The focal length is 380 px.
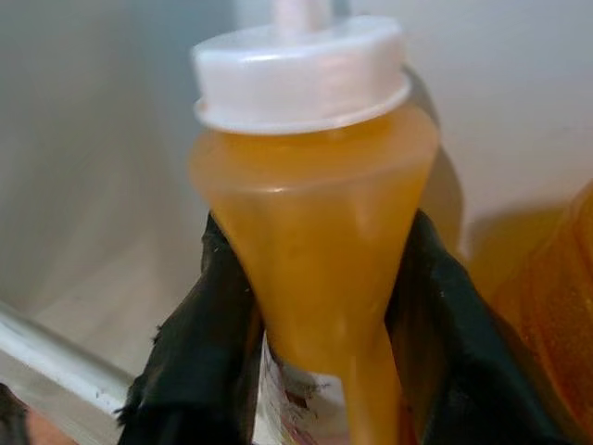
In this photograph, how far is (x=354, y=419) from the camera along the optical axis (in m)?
0.084

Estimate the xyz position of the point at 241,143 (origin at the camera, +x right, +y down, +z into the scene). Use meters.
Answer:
(-0.010, -0.013, 0.067)

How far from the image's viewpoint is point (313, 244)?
0.063 meters

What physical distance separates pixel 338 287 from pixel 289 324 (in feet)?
0.041

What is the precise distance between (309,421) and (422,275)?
44 millimetres

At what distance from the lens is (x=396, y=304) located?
77 mm

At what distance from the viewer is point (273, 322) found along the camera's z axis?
72 millimetres

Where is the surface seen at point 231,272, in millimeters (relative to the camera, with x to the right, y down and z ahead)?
(-11, 10, 66)

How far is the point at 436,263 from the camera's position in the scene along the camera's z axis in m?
0.068

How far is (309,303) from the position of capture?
69 mm

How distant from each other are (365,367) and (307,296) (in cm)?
2.4

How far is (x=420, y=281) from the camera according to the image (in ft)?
0.223

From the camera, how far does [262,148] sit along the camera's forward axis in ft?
0.214

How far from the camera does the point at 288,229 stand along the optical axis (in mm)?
62

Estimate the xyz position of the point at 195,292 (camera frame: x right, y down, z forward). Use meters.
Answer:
(-0.017, 0.013, 0.063)

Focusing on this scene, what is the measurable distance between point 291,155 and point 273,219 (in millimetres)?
11
